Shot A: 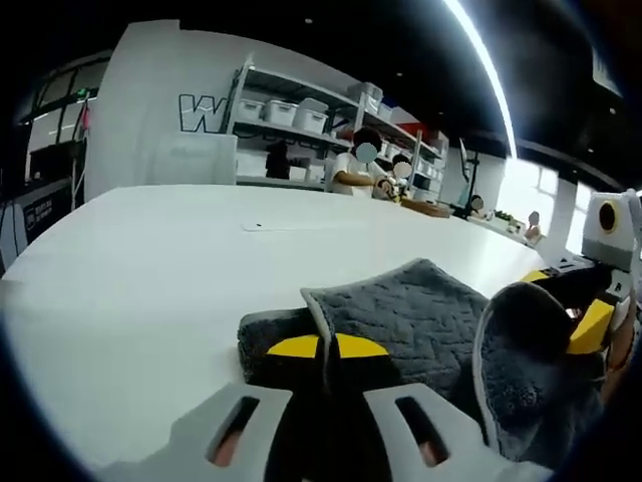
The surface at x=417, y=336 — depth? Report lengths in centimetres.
In camera coordinates, the surface at x=417, y=336 has a depth of 14.4 centimeters.
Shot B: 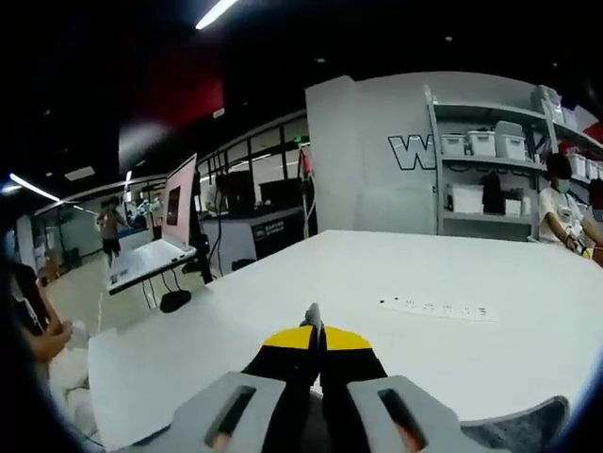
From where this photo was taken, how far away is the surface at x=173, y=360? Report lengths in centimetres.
The camera is separated from the surface at x=173, y=360 by 23.4 centimeters.
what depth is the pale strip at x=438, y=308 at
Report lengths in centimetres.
By my estimate, the pale strip at x=438, y=308 is 32.0 centimeters from the camera.
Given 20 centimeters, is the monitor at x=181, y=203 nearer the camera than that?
No.
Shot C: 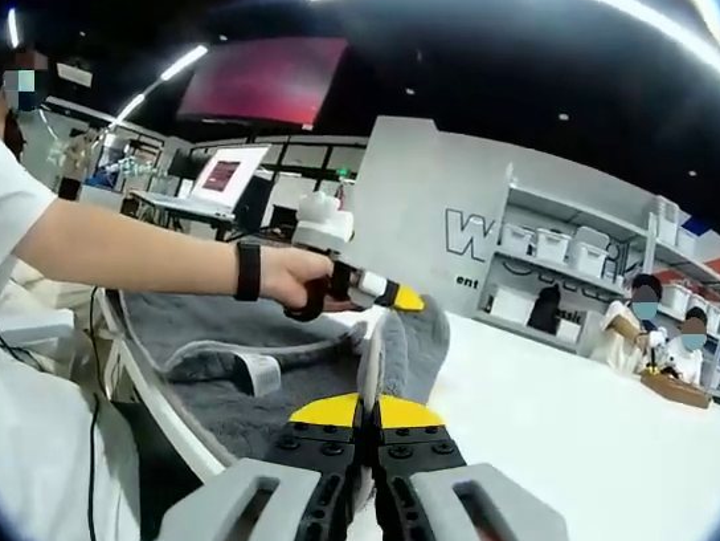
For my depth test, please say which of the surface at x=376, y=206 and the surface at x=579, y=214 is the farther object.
Between the surface at x=376, y=206 and the surface at x=579, y=214, the greater distance from the camera belongs to the surface at x=376, y=206.
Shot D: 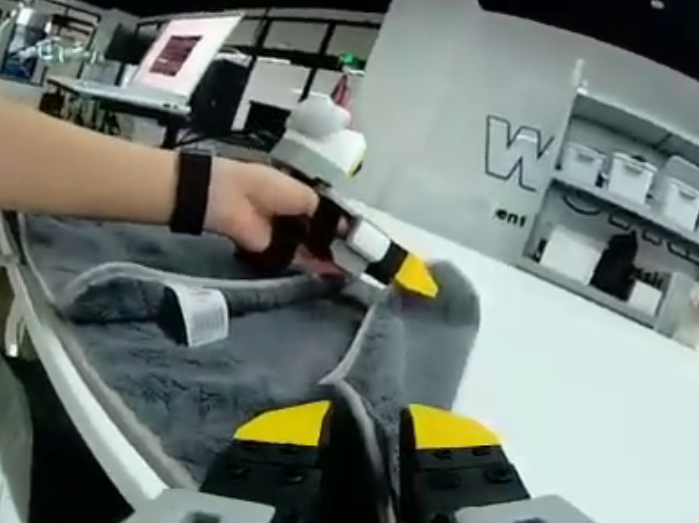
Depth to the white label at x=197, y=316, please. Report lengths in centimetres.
The white label at x=197, y=316 sits 21.5 centimeters from the camera.
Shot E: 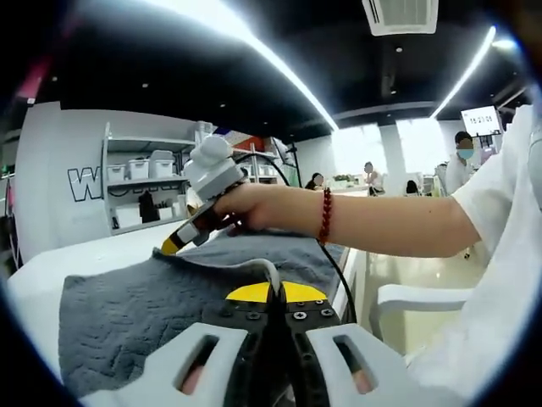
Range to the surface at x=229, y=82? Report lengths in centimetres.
From where the picture was taken, the surface at x=229, y=82 is about 244.4 centimeters away.
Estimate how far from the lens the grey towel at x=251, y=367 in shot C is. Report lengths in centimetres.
The grey towel at x=251, y=367 in shot C is at a depth of 21.5 centimeters.
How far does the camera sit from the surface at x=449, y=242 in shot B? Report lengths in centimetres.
The z-distance from the camera to the surface at x=449, y=242 in shot B is 67.3 centimeters.
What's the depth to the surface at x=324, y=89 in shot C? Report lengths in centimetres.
Along the camera's viewing axis, the surface at x=324, y=89 in shot C is 67.2 centimeters out.
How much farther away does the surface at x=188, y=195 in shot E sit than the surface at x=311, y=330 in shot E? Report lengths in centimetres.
From the viewpoint, the surface at x=188, y=195 in shot E is farther than the surface at x=311, y=330 in shot E by approximately 166.8 centimeters.
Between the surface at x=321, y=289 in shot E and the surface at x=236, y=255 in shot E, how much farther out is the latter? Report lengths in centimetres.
The surface at x=236, y=255 in shot E is farther from the camera than the surface at x=321, y=289 in shot E by 13.5 centimeters.
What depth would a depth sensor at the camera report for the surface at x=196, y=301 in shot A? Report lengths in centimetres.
The surface at x=196, y=301 in shot A lies at roughly 15.5 centimeters from the camera.
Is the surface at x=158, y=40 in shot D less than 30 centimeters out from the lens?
No.
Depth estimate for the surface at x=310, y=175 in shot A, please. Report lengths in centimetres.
The surface at x=310, y=175 in shot A sits 251.8 centimeters from the camera.
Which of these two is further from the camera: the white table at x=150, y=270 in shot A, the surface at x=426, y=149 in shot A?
Between the white table at x=150, y=270 in shot A and the surface at x=426, y=149 in shot A, the more distant from the lens is the surface at x=426, y=149 in shot A.
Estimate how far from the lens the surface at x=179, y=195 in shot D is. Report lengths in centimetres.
Along the camera's viewing axis, the surface at x=179, y=195 in shot D is 24.9 centimeters out.
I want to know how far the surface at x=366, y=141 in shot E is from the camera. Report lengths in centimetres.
The estimated depth of the surface at x=366, y=141 in shot E from the camera is 455.6 centimeters.
